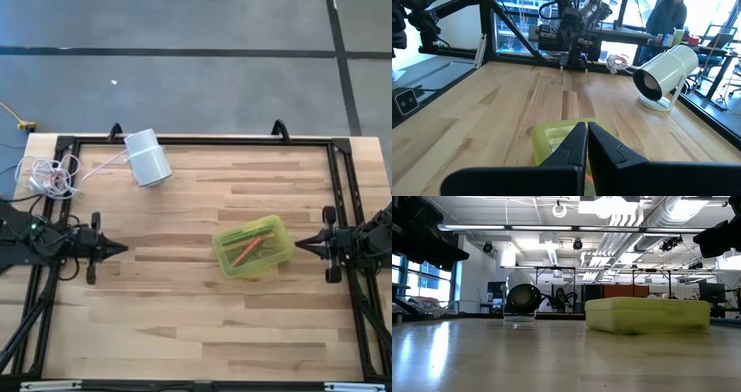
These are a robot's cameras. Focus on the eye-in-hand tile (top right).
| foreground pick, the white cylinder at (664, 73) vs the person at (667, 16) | white cylinder |
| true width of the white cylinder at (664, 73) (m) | 0.121 |
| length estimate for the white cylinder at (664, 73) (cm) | 20.1 |
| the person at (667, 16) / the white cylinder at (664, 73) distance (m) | 2.139 |
